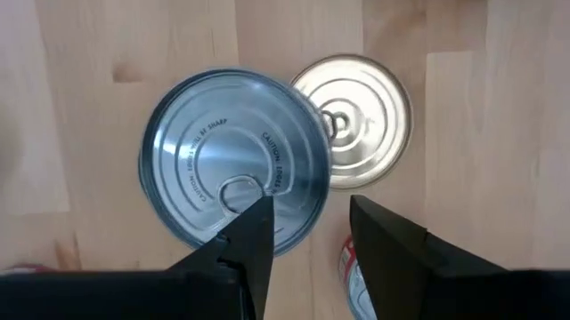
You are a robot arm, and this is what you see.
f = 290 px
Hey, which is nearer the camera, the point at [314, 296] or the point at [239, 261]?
The point at [239, 261]
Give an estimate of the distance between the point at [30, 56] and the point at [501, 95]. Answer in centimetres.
35.8 cm
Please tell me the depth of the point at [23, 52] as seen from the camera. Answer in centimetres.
21.0 cm
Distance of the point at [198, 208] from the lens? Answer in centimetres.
12.9 cm
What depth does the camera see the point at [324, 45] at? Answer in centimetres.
21.6 cm
